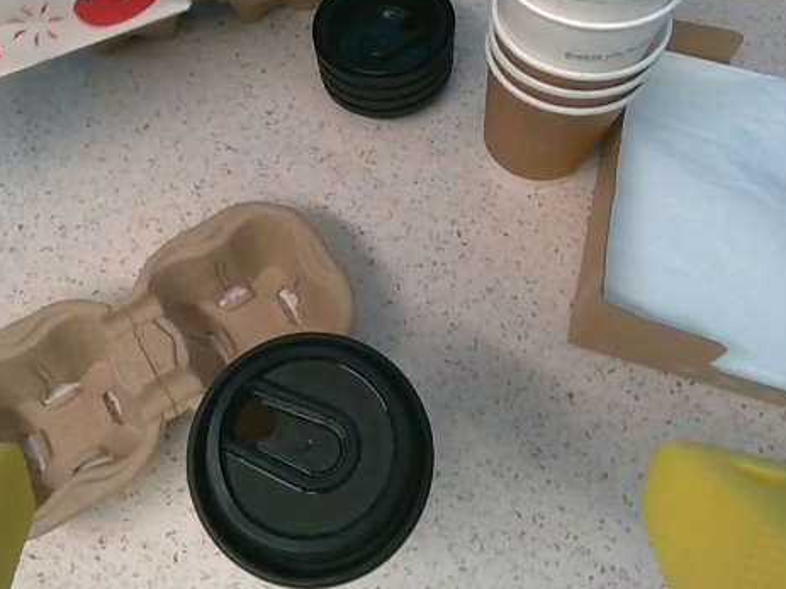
from the camera's view, the lid at column 309, row 452 is, relative to the white napkin at column 739, row 204, on the left.
For the white napkin at column 739, row 204 versus the lid at column 309, row 452 in the camera frame, the vertical direction is up.
Along the camera's depth axis, the white napkin at column 739, row 204 relative to the lid at column 309, row 452 is farther.
